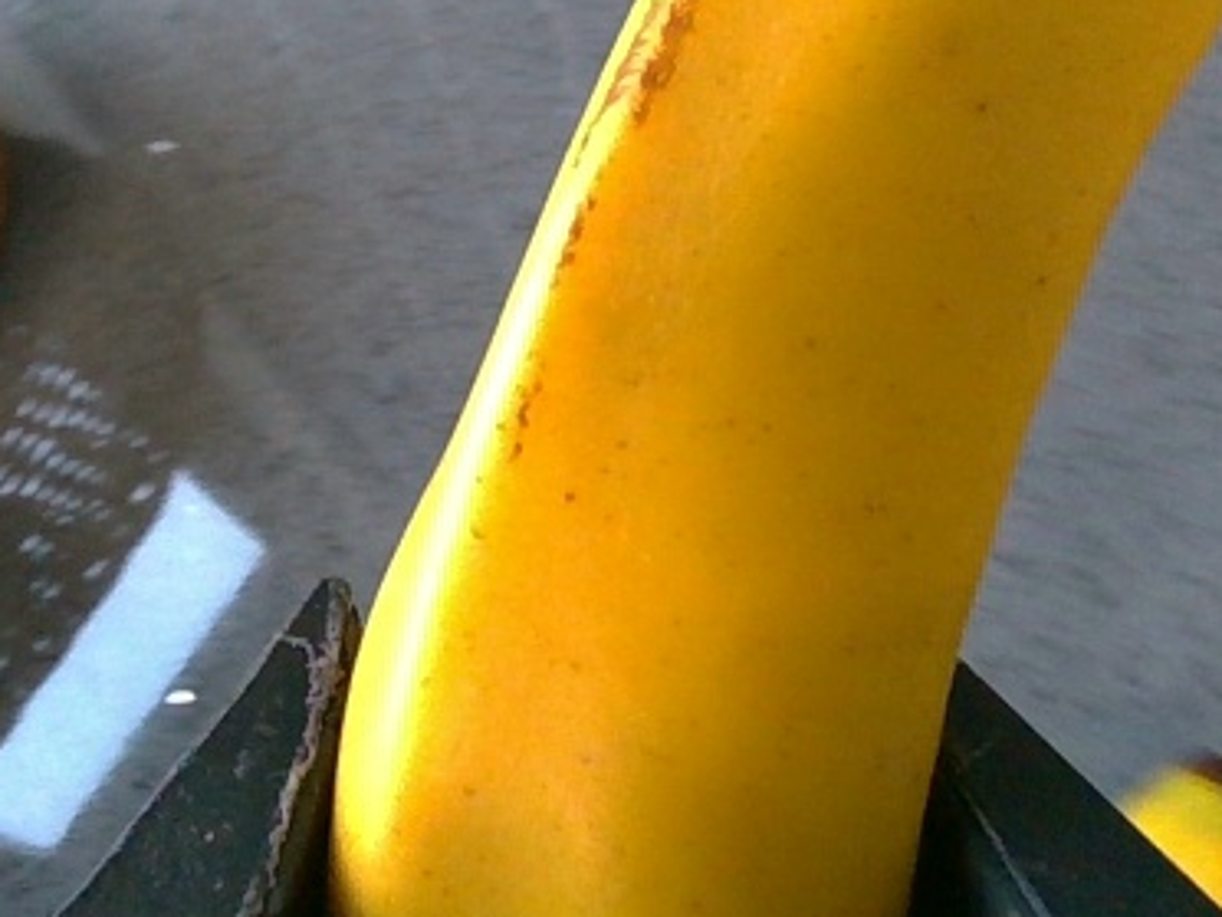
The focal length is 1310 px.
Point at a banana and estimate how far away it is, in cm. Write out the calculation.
Position in the image: (675, 603)
Edge pixels: (559, 171), (1054, 359)
Size in the image = sqrt((1054 - 559)^2 + (359 - 171)^2) = 529 px
Actual size ≈ 2.9 cm
Depth = focal length * actual size / size in the image = 1310 * 2.9 / 529 = 7.2 cm
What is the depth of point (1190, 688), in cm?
24.0
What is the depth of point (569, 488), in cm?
6.7
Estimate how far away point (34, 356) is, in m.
0.352
